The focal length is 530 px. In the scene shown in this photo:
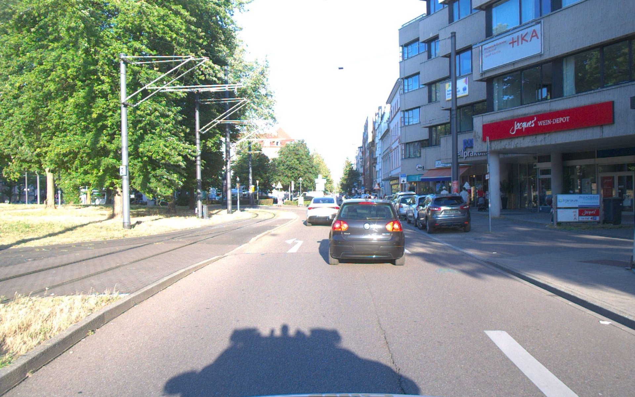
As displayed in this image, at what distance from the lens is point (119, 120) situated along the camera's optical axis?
25303 millimetres

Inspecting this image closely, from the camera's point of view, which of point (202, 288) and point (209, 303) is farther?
point (202, 288)

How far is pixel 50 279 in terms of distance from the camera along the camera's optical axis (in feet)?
33.1

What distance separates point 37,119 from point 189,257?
17399 mm

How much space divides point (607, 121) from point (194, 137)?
24154 mm

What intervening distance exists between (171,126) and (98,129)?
15.1 feet

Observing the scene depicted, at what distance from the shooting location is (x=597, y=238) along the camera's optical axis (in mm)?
16785

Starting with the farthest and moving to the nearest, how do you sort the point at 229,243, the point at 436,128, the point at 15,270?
the point at 436,128, the point at 229,243, the point at 15,270

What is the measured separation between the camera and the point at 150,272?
1057cm

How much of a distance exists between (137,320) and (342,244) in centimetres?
539

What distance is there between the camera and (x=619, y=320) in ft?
22.2

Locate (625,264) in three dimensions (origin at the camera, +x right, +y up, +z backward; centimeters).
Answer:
(634, -137, -1117)

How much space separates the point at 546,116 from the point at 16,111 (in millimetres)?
26155

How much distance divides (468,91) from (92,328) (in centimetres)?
3555

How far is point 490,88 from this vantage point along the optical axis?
30.1 metres

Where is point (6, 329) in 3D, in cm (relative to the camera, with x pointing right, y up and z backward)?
(-338, -136, -571)

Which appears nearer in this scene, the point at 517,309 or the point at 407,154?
the point at 517,309

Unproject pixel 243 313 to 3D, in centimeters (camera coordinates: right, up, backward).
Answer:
(-104, -148, -698)

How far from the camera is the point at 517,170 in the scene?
42551mm

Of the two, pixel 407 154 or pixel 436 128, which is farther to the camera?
pixel 407 154

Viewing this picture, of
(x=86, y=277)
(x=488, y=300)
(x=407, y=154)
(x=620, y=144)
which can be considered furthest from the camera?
(x=407, y=154)

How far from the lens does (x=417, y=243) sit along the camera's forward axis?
17796 millimetres

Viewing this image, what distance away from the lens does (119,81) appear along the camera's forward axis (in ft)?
78.9
